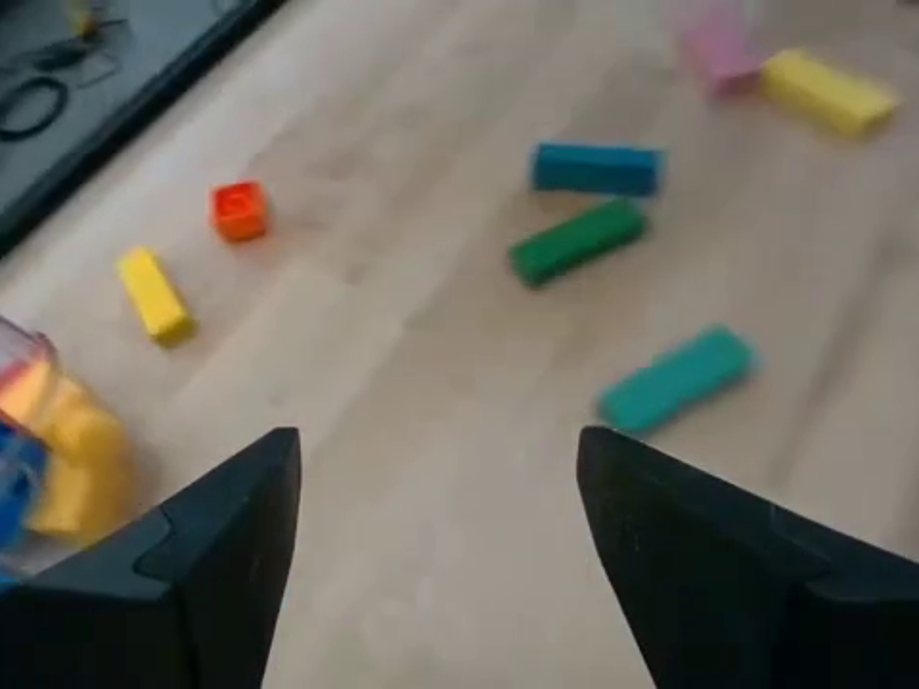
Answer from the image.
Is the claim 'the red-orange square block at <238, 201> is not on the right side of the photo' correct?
yes
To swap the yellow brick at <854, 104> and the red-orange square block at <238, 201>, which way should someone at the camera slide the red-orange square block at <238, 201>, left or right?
right
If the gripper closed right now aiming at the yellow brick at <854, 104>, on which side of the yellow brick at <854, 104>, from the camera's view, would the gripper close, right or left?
left
